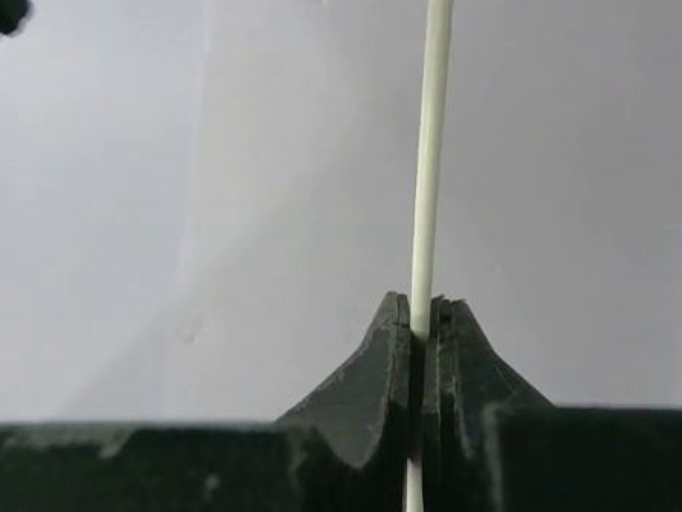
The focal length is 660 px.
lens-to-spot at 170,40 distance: 72.3 cm
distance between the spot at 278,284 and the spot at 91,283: 21.6 cm
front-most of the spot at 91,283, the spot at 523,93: The spot at 523,93
